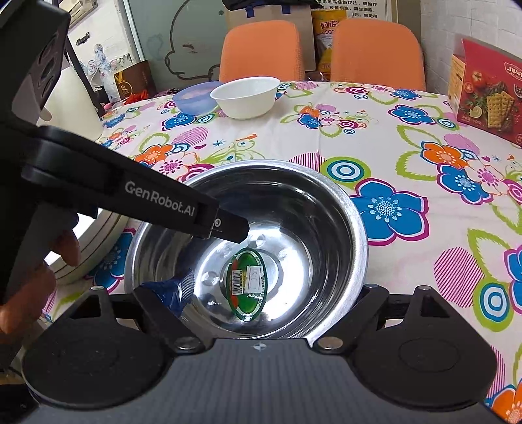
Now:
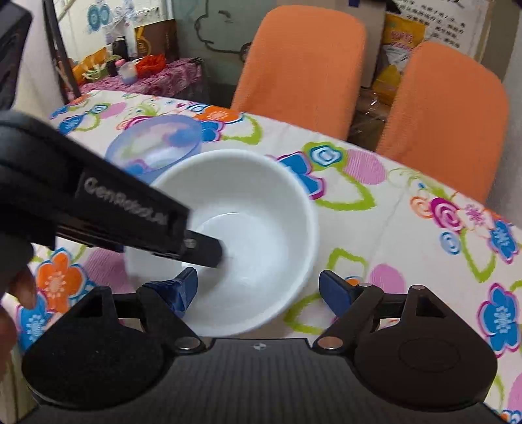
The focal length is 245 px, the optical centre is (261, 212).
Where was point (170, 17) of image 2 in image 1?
[142, 59]
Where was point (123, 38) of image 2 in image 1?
[101, 87]
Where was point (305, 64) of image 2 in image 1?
[262, 63]
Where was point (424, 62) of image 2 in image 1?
[343, 35]
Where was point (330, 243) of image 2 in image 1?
[293, 105]
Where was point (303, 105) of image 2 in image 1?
hidden
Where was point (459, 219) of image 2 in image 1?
[366, 91]
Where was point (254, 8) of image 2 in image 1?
[211, 36]
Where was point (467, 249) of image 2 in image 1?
[373, 97]
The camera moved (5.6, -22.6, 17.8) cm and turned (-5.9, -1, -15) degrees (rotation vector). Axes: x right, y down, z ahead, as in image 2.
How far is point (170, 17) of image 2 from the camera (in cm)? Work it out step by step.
Same point in image 1: (142, 59)
Lens distortion: too large to triangulate
Estimated depth ~ 111.1 cm
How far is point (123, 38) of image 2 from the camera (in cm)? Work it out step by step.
Same point in image 1: (101, 87)
Lens distortion: too large to triangulate
Estimated depth ~ 135.8 cm
